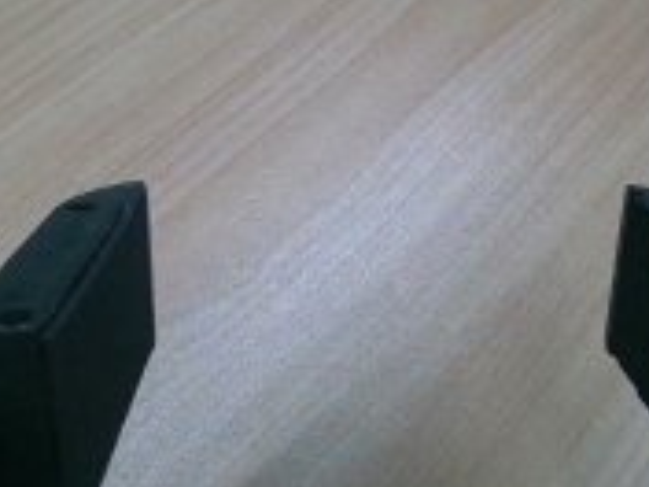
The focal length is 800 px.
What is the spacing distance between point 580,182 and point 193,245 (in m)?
0.07

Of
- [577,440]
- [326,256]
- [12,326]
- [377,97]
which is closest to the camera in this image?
[12,326]

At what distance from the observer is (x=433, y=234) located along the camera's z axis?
149 millimetres

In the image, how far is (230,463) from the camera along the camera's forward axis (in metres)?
0.13

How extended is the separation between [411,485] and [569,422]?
0.03 metres

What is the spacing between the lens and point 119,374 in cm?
8.8

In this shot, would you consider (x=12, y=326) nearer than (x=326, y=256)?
Yes

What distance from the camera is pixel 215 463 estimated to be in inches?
4.97

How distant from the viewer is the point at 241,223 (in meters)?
0.15

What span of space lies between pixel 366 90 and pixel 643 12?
0.223ft

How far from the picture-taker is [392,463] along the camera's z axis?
0.13 meters

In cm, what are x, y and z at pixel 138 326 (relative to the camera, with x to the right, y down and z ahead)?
(-2.2, 1.0, 9.6)

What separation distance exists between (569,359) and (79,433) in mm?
86

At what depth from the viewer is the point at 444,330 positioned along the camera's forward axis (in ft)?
0.45

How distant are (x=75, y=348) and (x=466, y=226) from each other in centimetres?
9.1

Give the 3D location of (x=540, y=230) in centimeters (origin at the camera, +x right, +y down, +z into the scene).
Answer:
(4.0, -0.3, 14.9)

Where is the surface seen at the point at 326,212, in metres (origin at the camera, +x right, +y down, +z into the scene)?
(0.000, -0.006, 0.153)

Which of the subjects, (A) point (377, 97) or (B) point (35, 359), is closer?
(B) point (35, 359)

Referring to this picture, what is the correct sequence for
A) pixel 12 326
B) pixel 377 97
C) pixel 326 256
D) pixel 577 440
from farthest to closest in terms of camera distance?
1. pixel 377 97
2. pixel 326 256
3. pixel 577 440
4. pixel 12 326

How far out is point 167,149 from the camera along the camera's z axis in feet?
0.54

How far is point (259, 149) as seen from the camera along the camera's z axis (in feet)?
0.53

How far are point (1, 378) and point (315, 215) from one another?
0.09 metres
